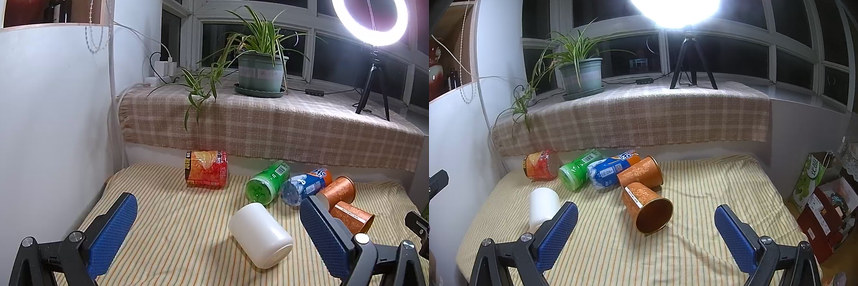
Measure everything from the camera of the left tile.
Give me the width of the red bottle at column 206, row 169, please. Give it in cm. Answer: It measures about 9.6 centimeters.
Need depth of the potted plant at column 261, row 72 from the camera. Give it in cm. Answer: Somewhere near 49.4 centimeters.
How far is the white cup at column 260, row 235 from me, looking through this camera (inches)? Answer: It's roughly 10.4 inches from the lens.
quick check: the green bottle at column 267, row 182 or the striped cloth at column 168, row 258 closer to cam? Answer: That would be the striped cloth.
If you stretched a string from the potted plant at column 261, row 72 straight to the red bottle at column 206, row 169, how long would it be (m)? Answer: Best guess: 0.288 meters.
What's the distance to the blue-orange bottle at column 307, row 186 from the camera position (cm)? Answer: 38.1 centimeters, roughly.
